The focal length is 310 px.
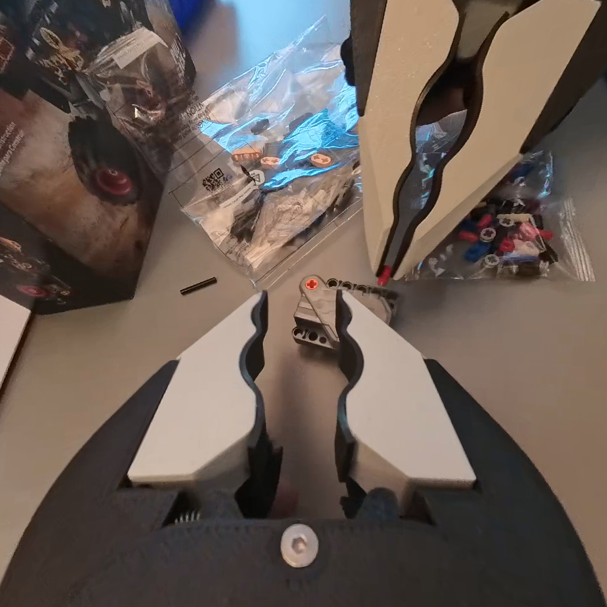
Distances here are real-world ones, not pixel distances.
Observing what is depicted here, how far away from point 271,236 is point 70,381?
0.495ft

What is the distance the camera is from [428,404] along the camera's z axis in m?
0.077

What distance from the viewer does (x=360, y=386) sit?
82 millimetres

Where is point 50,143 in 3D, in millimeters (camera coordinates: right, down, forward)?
(-123, -77, 160)

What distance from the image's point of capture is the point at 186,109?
0.655 ft

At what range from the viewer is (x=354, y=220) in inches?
8.25

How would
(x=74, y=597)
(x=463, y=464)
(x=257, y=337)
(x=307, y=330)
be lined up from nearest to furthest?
(x=74, y=597) < (x=463, y=464) < (x=257, y=337) < (x=307, y=330)

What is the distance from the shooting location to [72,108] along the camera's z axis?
17.4 centimetres

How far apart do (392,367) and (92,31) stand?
25.0 centimetres

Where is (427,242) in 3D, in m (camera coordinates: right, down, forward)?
(0.053, -0.025, 0.137)

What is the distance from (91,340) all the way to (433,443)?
208 millimetres

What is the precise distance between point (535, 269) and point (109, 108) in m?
0.263

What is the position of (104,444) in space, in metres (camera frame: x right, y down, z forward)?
(-0.044, 0.032, 0.067)

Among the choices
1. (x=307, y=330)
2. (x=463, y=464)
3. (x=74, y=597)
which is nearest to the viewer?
(x=74, y=597)

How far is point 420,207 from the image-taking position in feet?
0.652

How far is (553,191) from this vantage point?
0.637 ft

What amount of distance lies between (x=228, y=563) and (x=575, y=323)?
186 millimetres

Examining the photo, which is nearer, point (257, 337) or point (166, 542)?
point (166, 542)

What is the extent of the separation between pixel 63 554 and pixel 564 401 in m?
0.183

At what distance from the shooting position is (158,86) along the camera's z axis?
190 millimetres

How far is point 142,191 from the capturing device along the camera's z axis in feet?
0.742

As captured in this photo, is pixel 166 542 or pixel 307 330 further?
pixel 307 330
